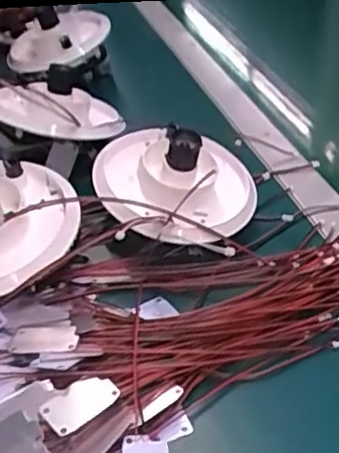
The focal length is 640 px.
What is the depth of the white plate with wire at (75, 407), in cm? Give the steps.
Opposite edges: (49, 426), (111, 381)
True size ≈ 4.3 cm
Apparent size = sqrt((111 - 49)^2 + (426 - 381)^2) = 77 px
Depth = focal length * true size / apparent size = 640 * 4.3 / 77 = 35.7 cm
